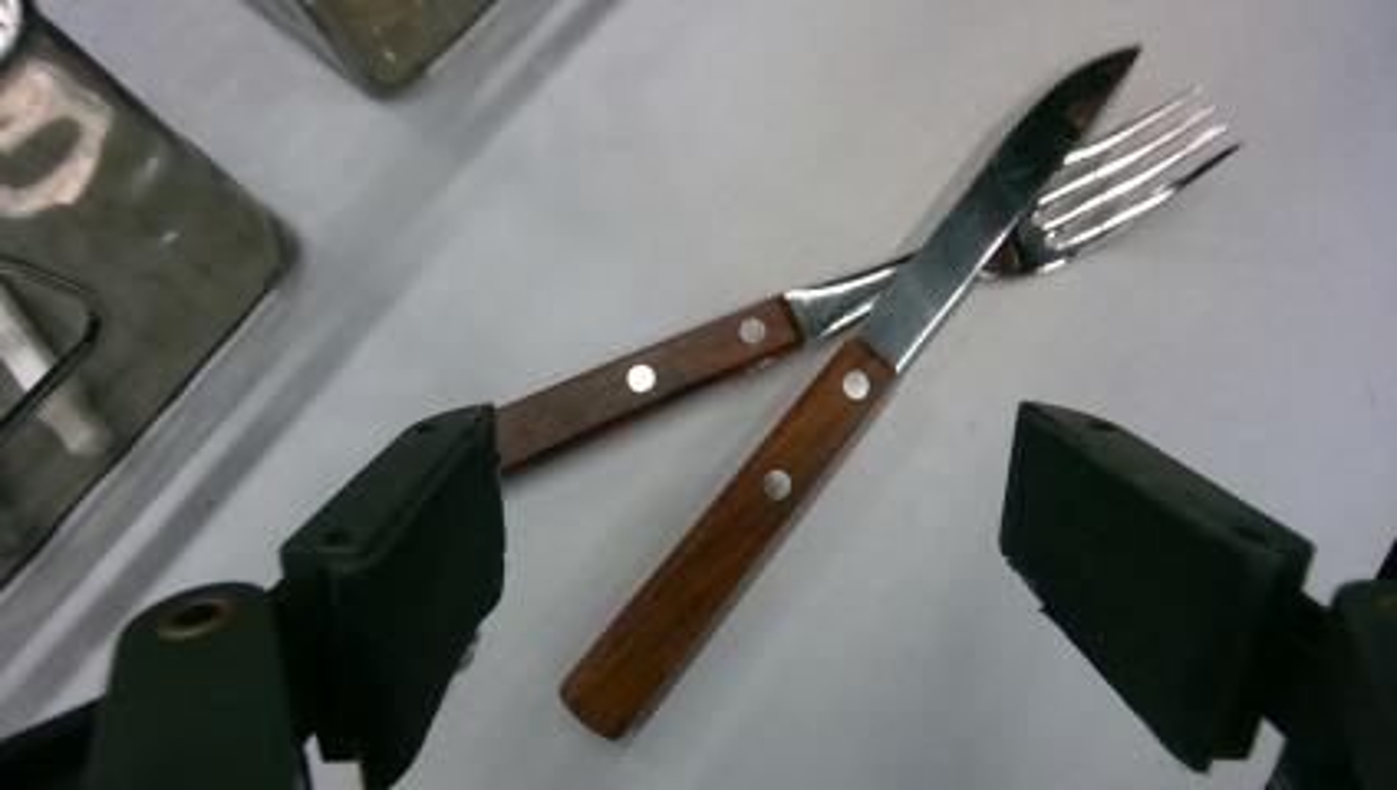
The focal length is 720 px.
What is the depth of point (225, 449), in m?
0.162
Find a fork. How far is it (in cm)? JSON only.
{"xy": [1118, 179], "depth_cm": 17.6}
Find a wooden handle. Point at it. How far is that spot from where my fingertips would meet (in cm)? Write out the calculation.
Where the fingertips would meet: at (758, 443), depth ≈ 11.4 cm
Wooden handle: at (637, 653), depth ≈ 14.3 cm
Forward = object depth − fingertip depth = 14.3 − 11.4 = 2.9 cm
Right of the fingertips ≈ -2.2 cm
Down from the fingertips ≈ 4.4 cm
Total distance = √(forward² + right² + down²) = √(2.9² + (-2.2)² + 4.4²) = 5.7 cm
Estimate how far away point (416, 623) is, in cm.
7.3
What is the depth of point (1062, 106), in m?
0.174
